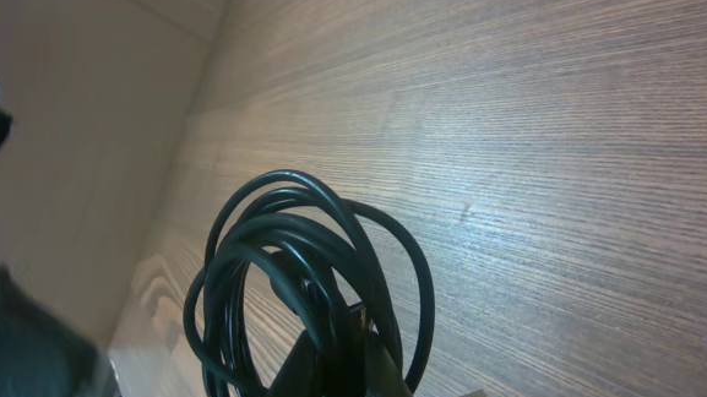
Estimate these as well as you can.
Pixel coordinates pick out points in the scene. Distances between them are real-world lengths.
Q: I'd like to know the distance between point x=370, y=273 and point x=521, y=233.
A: 160 mm.
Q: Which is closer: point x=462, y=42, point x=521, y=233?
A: Point x=521, y=233.
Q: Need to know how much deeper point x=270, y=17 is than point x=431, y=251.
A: 351 mm.
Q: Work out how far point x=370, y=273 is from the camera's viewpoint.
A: 100 mm.
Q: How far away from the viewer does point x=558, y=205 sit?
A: 219 mm.
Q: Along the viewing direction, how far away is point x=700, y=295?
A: 167 mm.
